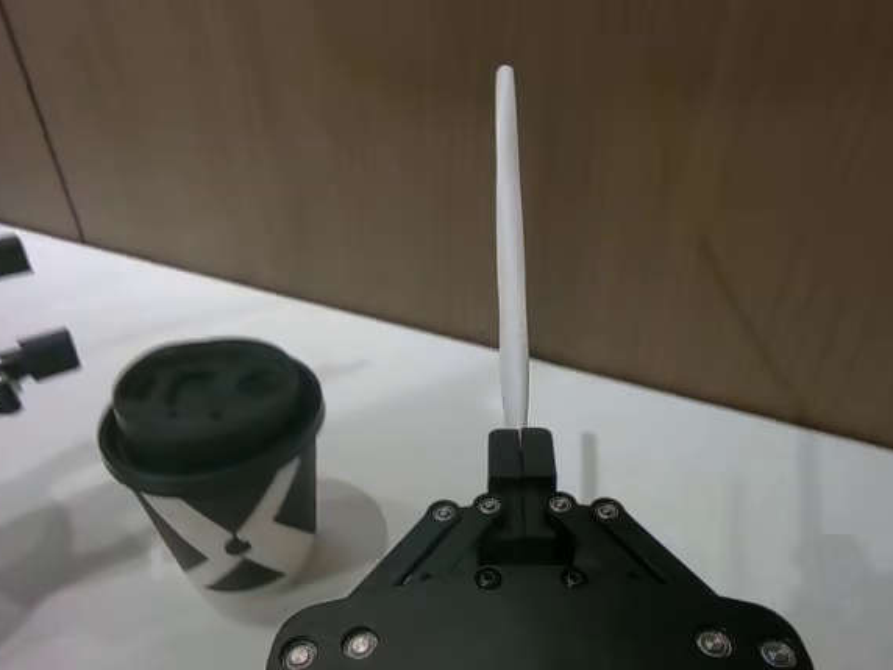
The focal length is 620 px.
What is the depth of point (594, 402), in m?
0.418
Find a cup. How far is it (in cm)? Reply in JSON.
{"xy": [211, 422], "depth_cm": 23.6}
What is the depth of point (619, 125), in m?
0.355
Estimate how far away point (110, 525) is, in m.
0.324
